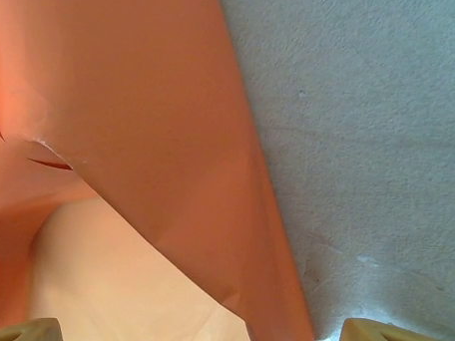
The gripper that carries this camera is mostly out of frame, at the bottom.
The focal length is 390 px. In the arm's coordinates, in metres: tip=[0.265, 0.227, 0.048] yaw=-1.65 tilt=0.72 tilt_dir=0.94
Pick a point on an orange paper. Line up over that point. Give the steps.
Orange paper: at (97, 63)
Where the gripper would land: (273, 292)
Gap right in the image: about -0.015 m
Gap up in the image: about 0.062 m
Image right, in the arm's axes = (cos(yaw), sin(yaw)) = (cos(-1.65), sin(-1.65)) = (-0.079, -0.997)
Image up, in the arm's axes = (-sin(yaw), cos(yaw)) = (0.997, -0.079)
Move = gap right * image right + gap up * image up = -0.015 * (-0.079, -0.997) + 0.062 * (0.997, -0.079) = (0.063, 0.010) m
Goal = tip + move = (0.265, 0.227) + (0.063, 0.010) = (0.328, 0.237) m
Distance to move = sqrt(0.063^2 + 0.010^2) = 0.064 m
Lined up already (within 0.02 m)? 0.064 >= 0.02, so no
